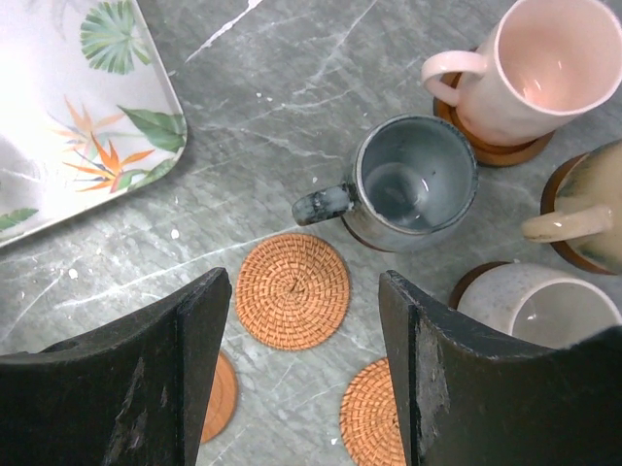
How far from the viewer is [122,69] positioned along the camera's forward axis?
341 mm

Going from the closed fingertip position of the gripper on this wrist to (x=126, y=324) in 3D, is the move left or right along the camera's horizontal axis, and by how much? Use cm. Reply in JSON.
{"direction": "left", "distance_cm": 4.2}

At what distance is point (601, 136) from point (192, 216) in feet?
1.23

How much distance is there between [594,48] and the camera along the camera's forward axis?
26.4cm

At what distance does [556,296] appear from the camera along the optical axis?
27.5 cm

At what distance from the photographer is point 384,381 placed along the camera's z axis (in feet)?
1.05

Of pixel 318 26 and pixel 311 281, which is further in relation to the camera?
pixel 318 26

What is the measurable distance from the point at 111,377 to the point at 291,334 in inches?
10.34

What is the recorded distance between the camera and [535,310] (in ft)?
1.07

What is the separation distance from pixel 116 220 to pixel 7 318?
0.12 meters

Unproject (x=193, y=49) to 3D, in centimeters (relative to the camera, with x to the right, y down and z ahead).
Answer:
(-11.4, -16.6, 34.9)

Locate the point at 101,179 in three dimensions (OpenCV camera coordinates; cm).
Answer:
(-19.0, -4.5, 33.3)

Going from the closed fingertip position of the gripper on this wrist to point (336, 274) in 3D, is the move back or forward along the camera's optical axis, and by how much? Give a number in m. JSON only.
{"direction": "forward", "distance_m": 0.176}

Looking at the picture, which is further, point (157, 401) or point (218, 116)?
point (218, 116)

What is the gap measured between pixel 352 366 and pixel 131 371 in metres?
0.27

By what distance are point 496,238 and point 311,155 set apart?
178mm

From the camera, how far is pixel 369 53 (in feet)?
1.15

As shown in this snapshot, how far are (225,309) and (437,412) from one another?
9.2 centimetres

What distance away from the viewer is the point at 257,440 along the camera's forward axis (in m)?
0.32

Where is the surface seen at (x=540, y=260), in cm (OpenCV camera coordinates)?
(19.6, 2.7, 33.4)

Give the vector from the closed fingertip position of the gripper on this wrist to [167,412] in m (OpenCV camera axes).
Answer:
(-0.033, 0.027, -0.059)

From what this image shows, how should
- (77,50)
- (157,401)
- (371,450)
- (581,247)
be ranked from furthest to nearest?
(77,50)
(371,450)
(581,247)
(157,401)

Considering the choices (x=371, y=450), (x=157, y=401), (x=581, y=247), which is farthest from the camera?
(x=371, y=450)

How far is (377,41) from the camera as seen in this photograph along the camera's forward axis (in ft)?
1.15

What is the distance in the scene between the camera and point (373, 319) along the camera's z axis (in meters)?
0.33

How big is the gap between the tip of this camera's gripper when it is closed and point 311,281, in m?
0.18
